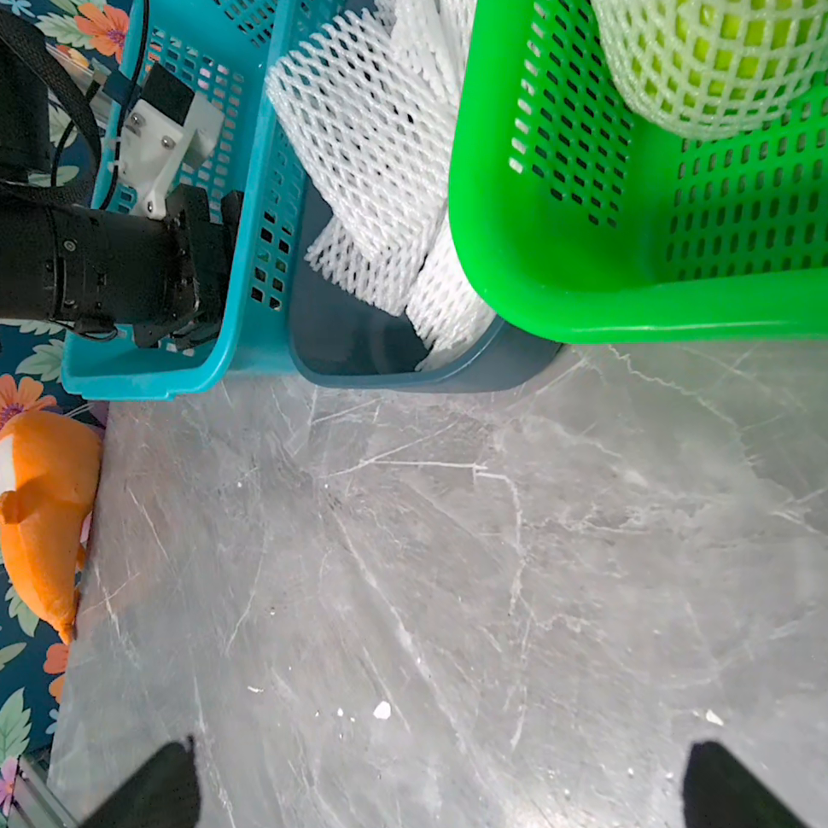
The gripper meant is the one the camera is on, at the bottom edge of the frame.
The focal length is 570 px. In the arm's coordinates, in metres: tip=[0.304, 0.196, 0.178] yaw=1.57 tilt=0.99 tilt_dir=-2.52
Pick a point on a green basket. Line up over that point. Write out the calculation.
Green basket: at (822, 295)
Going straight down, the gripper lands at: (725, 692)
Gap right in the picture ≈ 0.059 m
Gap up in the picture ≈ 0.091 m
Picture right, in the arm's axes = (cos(yaw), sin(yaw)) = (cos(1.57), sin(1.57)) = (0.001, 1.000)
Picture up, in the arm's axes = (-sin(yaw), cos(yaw)) = (-1.000, 0.001)
Move = gap right · picture right + gap up · picture up = 0.059 · (0.001, 1.000) + 0.091 · (-1.000, 0.001) = (-0.091, 0.059) m
Goal = tip + move = (0.304, 0.196) + (-0.091, 0.059) = (0.213, 0.255) m
Distance to move = √((-0.091)² + 0.059²) = 0.108 m
Lined up before the move (within 0.02 m)? 0.108 ≥ 0.02, so no
